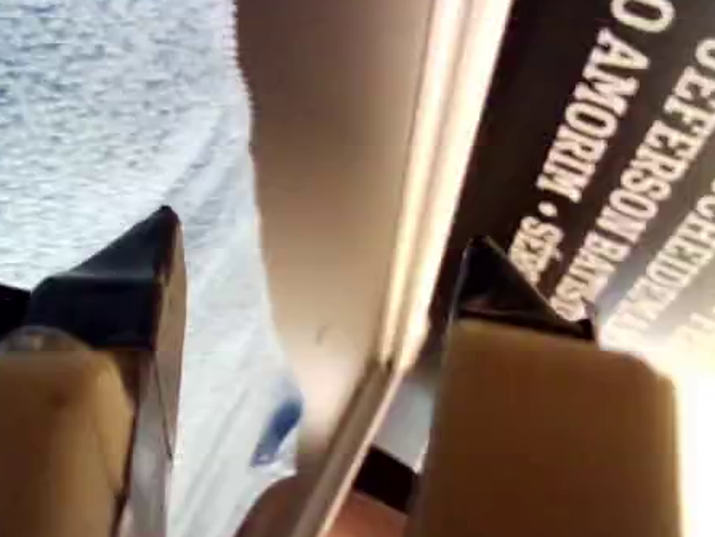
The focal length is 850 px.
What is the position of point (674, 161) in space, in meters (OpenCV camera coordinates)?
(0.173, -0.058, 0.473)

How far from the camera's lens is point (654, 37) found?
1.335 feet

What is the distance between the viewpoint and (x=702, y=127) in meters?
0.443

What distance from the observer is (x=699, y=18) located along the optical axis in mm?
387

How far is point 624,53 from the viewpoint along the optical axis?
1.386ft

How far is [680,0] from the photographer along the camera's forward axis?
1.256 feet

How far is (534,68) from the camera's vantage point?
45.9 cm

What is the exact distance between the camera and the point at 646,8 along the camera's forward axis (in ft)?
1.293

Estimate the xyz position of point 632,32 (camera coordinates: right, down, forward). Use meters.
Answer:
(0.129, -0.111, 0.409)

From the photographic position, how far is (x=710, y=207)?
1.618ft

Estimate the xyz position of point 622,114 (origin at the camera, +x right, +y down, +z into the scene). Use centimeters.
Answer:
(14.1, -8.2, 46.0)

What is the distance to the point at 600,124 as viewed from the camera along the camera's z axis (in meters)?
0.475
